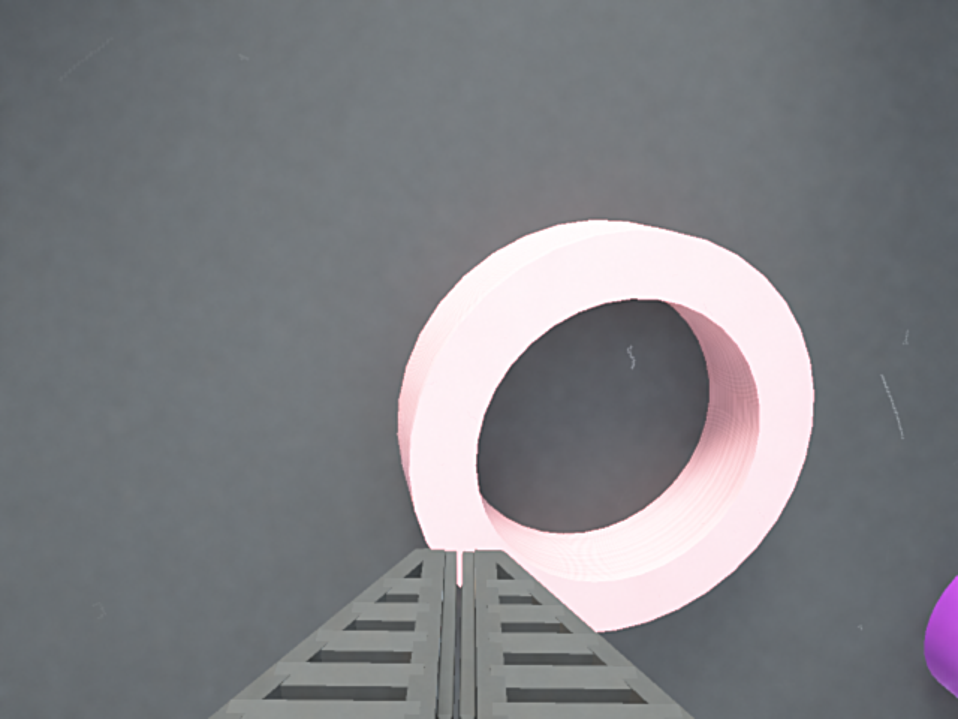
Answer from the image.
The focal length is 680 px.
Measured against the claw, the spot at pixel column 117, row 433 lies left.
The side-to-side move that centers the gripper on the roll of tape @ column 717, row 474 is 2.8 inches to the right.
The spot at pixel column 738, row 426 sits 4.4 inches from the gripper's fingertips.
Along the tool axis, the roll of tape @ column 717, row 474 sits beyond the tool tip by 3.2 inches.
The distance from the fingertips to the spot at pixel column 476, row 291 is 2.9 inches.
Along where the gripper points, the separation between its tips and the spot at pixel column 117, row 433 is 2.5 inches.
